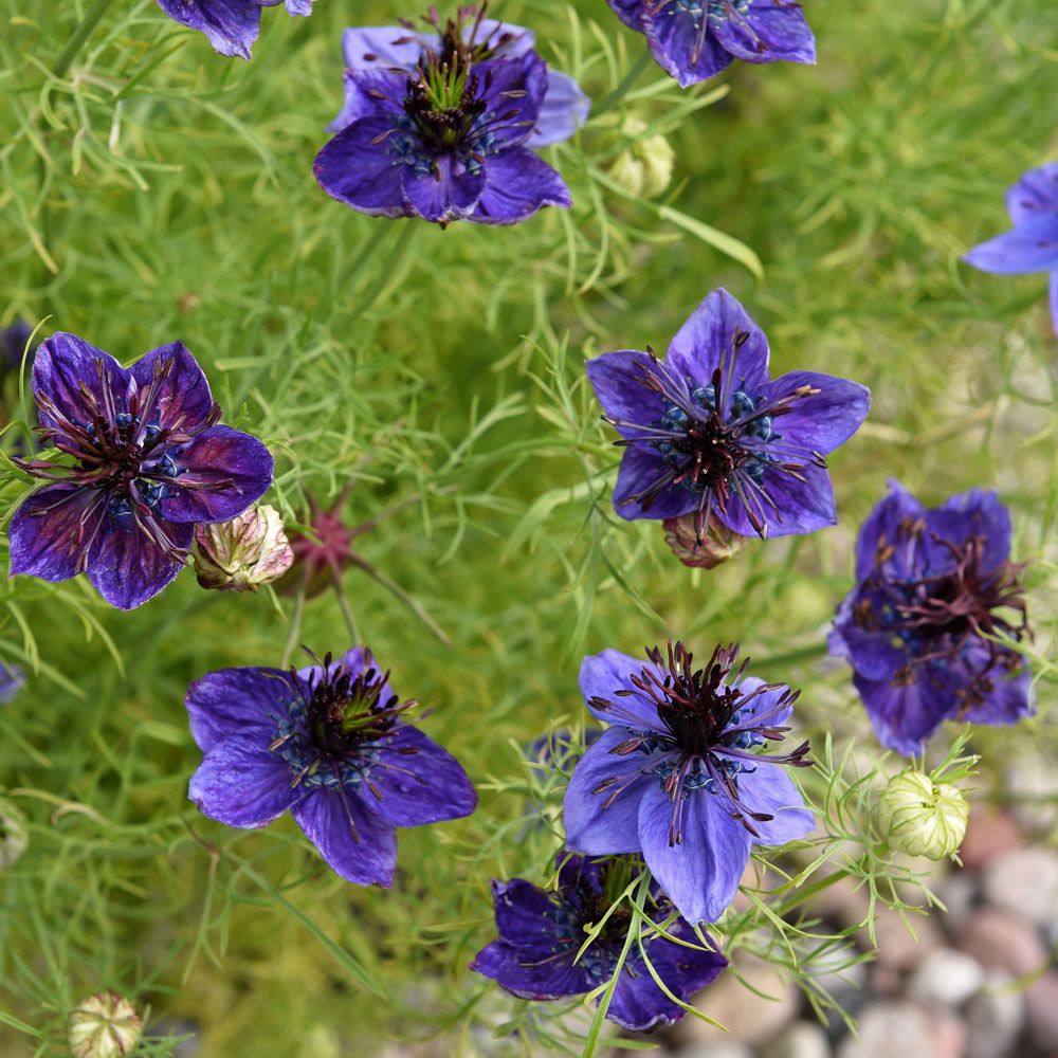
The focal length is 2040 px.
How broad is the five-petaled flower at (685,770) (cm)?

3.7

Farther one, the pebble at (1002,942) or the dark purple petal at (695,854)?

pebble

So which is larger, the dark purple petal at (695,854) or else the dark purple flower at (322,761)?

dark purple flower

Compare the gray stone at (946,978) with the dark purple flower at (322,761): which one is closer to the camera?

dark purple flower

